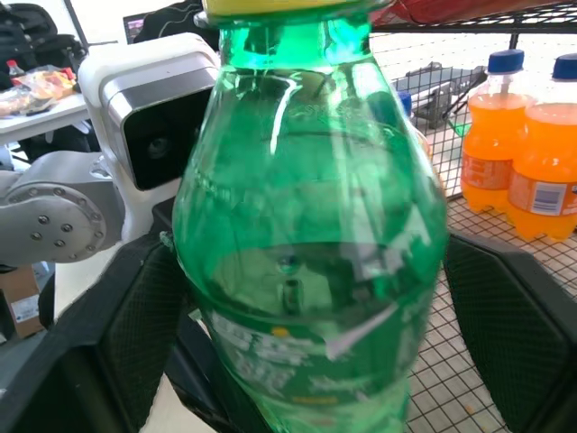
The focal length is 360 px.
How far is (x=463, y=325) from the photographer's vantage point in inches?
3.24

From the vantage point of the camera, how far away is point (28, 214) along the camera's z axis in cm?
19.0

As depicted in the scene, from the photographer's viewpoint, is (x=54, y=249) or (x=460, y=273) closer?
(x=460, y=273)

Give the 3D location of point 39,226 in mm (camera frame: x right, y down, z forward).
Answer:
(-137, 6, 196)

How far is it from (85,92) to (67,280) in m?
0.357

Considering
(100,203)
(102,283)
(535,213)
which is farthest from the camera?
(535,213)

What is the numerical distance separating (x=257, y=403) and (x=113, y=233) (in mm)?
147

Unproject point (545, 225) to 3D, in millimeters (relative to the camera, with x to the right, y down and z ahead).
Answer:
(236, 8, 318)

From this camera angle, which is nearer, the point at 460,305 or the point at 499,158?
the point at 460,305

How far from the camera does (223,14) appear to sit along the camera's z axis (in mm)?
63

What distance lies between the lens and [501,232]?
0.351 m

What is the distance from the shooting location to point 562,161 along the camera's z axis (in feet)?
0.944

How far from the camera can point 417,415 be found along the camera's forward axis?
0.223 metres

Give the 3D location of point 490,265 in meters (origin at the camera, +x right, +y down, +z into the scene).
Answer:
(0.042, 0.010, 0.073)

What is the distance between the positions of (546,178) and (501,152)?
0.166ft

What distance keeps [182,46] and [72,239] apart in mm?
139

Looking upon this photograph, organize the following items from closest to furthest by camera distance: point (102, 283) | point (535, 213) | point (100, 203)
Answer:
point (102, 283) < point (100, 203) < point (535, 213)

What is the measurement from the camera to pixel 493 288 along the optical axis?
0.234 ft

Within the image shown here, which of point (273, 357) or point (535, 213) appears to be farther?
point (535, 213)

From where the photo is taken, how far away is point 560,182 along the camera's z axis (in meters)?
0.295

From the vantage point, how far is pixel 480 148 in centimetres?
35.0

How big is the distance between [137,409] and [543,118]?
1.134ft

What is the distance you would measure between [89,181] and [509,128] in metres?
0.347
